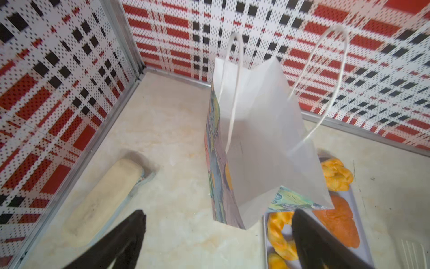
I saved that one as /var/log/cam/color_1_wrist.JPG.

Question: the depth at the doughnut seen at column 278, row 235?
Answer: 35.1 centimeters

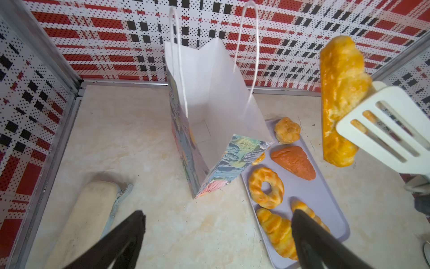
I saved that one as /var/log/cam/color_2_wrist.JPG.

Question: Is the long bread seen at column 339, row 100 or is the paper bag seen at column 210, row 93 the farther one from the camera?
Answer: The paper bag

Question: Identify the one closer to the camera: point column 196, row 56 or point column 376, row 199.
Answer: Point column 196, row 56

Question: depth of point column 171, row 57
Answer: 23.8 centimeters

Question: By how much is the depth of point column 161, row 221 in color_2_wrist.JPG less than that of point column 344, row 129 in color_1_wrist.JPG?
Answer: 18.4 centimeters

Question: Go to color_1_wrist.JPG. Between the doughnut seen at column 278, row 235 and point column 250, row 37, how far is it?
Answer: 47.3 centimeters

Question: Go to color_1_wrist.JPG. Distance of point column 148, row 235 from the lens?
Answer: 34.4 centimeters

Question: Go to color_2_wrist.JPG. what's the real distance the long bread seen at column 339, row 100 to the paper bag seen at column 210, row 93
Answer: 26.8 centimeters

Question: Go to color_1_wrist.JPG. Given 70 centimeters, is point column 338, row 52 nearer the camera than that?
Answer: Yes

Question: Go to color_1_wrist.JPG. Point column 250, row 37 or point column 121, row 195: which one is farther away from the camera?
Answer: Point column 250, row 37

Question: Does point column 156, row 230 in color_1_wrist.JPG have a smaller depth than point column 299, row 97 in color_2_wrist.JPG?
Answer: Yes

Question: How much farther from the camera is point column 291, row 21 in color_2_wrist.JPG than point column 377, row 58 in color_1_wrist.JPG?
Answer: 7.3 centimeters

